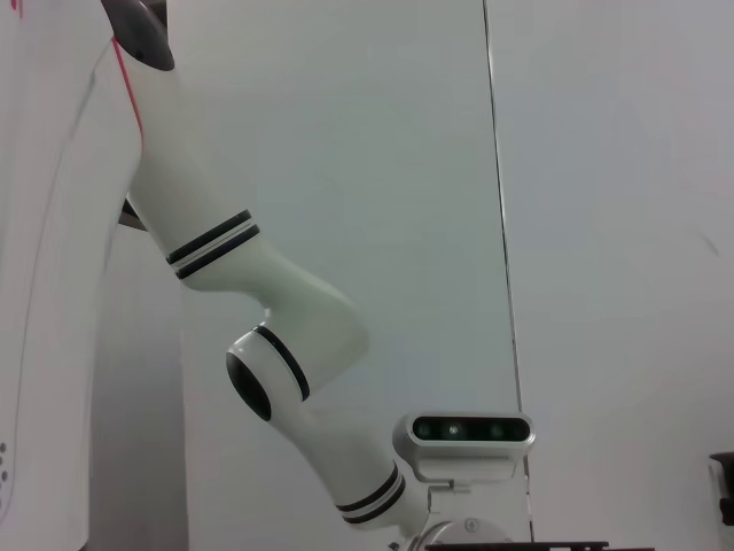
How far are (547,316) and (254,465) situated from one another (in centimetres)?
41.0

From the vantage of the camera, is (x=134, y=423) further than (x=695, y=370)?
Yes

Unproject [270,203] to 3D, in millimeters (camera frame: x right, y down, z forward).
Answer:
(-136, -96, 902)

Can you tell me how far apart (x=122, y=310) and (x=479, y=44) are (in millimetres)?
1031

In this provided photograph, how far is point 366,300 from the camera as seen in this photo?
877 millimetres

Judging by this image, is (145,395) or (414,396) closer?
(414,396)

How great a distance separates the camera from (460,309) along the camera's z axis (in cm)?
86.1

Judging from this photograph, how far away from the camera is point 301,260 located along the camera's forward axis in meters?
0.891

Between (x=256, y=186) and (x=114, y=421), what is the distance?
86.4cm

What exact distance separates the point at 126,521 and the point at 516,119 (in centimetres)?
118.5

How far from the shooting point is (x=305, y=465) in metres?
0.871

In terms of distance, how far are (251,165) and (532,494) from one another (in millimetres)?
539

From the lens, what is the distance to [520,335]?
84.9 centimetres

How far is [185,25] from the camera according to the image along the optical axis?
0.927 m

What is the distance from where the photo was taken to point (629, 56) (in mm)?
851

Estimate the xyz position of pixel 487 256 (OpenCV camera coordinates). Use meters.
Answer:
(0.141, -0.026, 0.861)

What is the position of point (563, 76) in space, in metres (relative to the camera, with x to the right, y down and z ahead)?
(0.233, -0.248, 0.862)

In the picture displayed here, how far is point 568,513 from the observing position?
82.5 centimetres

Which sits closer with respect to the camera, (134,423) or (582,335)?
(582,335)

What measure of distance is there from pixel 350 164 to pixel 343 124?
53 mm

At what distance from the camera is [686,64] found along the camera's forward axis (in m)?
0.839
